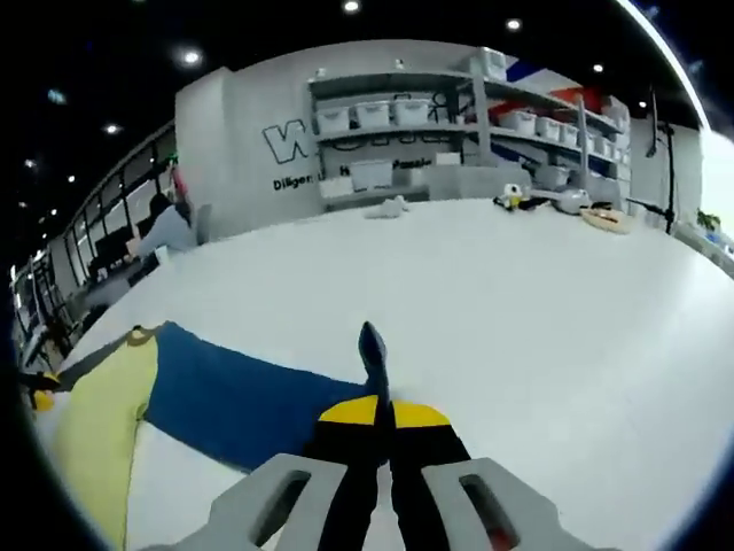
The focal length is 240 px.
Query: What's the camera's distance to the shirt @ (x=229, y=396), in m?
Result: 0.185 metres
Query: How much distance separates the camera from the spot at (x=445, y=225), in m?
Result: 0.608 metres
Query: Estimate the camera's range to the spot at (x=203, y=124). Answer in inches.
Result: 64.0 inches
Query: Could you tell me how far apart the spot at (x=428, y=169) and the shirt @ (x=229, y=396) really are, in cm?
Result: 203.3 centimetres
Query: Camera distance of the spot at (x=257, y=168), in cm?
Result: 218.1 centimetres
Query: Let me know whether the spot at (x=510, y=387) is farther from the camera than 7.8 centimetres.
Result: Yes
